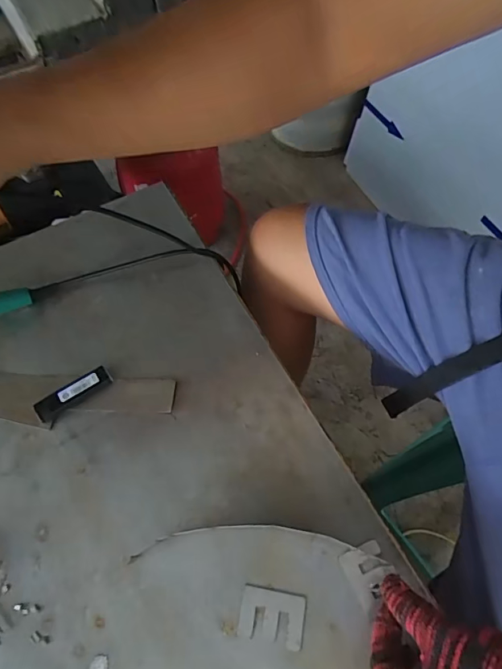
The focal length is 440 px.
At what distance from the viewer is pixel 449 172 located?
4.959 ft

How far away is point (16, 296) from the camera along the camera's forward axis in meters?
0.51

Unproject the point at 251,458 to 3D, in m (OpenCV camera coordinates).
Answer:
(0.000, 0.122, 0.430)

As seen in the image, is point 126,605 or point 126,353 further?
point 126,353

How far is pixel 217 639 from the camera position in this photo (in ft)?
1.19

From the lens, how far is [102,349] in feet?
1.59

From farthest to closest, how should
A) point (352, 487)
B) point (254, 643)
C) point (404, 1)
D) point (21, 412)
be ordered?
point (21, 412)
point (352, 487)
point (254, 643)
point (404, 1)

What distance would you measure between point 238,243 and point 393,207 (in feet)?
1.96

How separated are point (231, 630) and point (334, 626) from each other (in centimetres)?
8.6

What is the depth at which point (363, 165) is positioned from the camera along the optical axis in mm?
1497

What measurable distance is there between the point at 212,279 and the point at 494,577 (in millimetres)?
409

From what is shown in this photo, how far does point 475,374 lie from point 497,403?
3.3 centimetres

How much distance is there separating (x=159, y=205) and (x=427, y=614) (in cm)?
52.2

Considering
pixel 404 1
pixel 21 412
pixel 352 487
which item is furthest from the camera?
pixel 21 412

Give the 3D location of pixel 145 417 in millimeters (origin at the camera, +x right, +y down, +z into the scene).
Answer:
(-109, 86, 452)

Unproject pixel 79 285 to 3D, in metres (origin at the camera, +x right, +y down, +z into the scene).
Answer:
(-0.206, -0.059, 0.528)

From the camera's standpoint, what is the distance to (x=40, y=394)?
467 millimetres

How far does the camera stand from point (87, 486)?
420 mm

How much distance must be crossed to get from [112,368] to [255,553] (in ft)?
0.78

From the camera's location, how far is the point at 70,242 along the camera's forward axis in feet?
1.83

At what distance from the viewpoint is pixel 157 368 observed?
47.8 cm

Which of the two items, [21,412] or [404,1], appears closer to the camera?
[404,1]

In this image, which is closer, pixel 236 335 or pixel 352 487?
pixel 352 487
